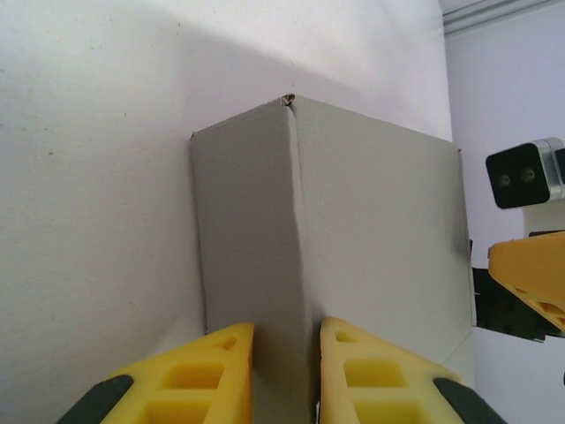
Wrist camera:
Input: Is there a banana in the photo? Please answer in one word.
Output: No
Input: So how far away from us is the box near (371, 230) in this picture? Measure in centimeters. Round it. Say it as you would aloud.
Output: twelve centimetres
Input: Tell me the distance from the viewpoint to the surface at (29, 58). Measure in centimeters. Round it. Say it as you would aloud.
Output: seven centimetres
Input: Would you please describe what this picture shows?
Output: A wrist-mounted view shows yellow gripper fingers at the edge of a plain grey box on a white surface, with another yellow part and a small black and silver device at the right.
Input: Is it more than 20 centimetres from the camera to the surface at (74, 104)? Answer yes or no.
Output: no
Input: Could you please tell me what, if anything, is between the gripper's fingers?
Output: The edge of a grey box
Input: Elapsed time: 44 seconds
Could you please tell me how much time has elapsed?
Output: 44 seconds
